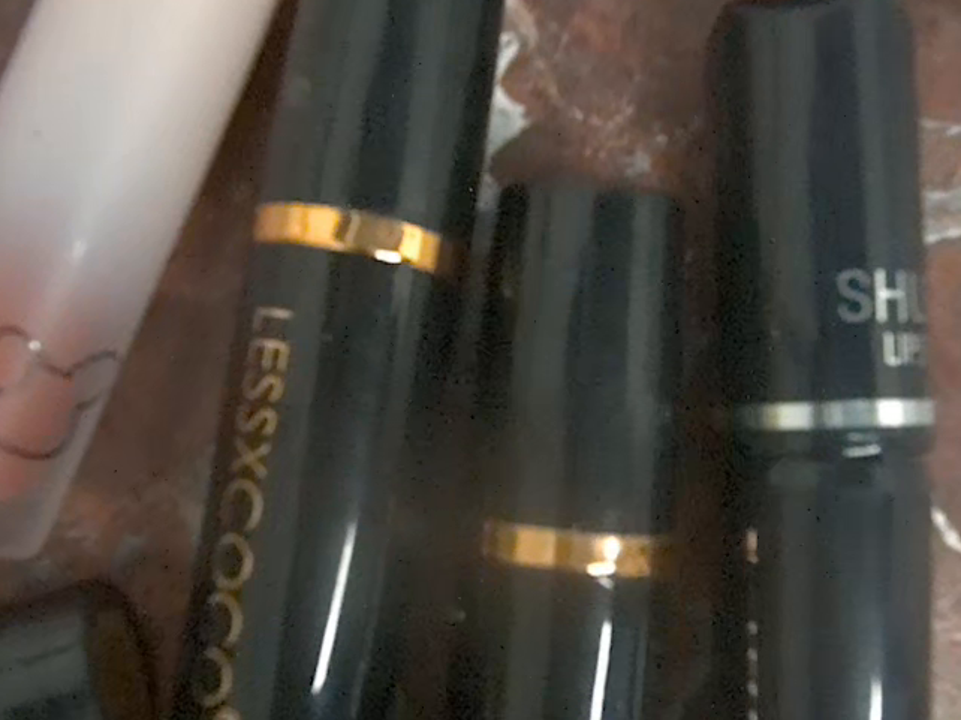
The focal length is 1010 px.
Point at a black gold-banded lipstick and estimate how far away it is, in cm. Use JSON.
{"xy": [559, 565], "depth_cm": 8.7}
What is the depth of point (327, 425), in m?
0.086
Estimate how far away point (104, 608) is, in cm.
8.8
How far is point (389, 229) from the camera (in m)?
0.087
